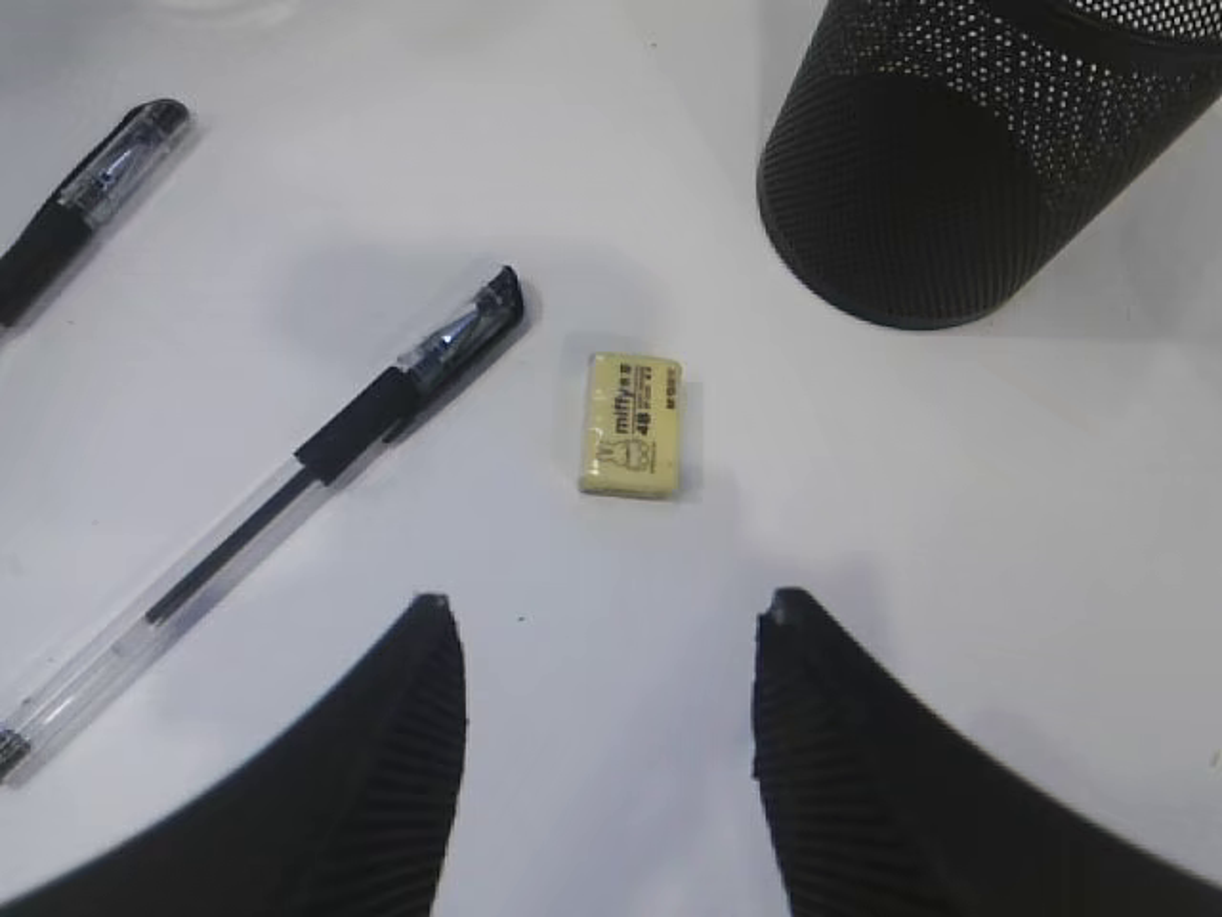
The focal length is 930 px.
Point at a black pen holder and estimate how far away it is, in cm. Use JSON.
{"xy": [955, 155], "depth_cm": 18.8}
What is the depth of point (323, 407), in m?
0.219
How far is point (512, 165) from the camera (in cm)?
25.2
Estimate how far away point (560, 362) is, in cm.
23.1
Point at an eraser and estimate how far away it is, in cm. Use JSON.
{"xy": [634, 426], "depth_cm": 21.4}
